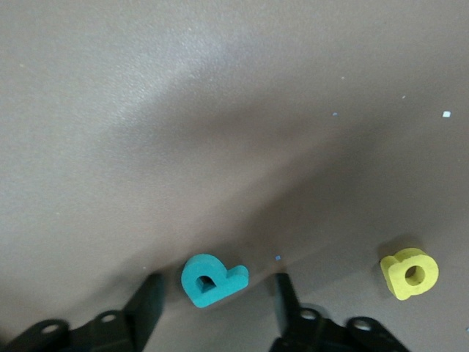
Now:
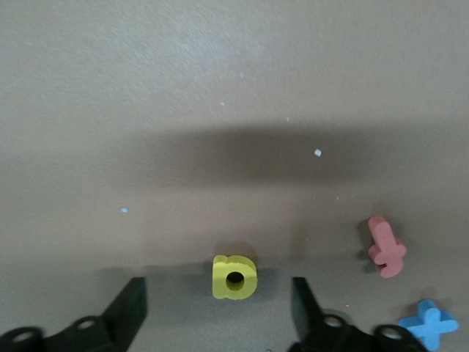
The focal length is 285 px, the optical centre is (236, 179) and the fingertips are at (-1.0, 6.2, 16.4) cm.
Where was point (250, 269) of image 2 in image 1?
[426, 257]
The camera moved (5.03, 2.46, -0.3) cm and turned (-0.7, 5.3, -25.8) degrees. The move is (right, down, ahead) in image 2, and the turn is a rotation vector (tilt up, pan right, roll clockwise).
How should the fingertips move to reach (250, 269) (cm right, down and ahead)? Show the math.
Same point in image 1: (426, 257)
Lens distortion: small
Corrected for the turn = (426, 257) rotated by (0.7, -5.3, 25.8) degrees = (342, 315)
Parallax in x = 342 − 250 = 92 px
Pixels from centre = 342 − 236 = 106 px
Depth = (focal length × move right − pixels from centre × move ahead) ÷ parallax = (285 × 5.03 − 106 × (-0.3)) ÷ 92 = (1433.55 − (-31.8)) ÷ 92 = 1465.35 ÷ 92 = 15.9 cm
Right of the camera = (x − centre x) × depth ÷ focal length = (250 − 236) × 15.9 ÷ 285 = 0.8 cm
Down from the camera = (y − centre y) × depth ÷ focal length = (269 − 179) × 15.9 ÷ 285 = 5.0 cm
From the fingertips = (right, down, depth) − fingertips = (0.8, 5.0, 15.9) − (-1.0, 6.2, 16.4) = (1.8, -1.2, -0.5) cm
Between the fingers? maybe
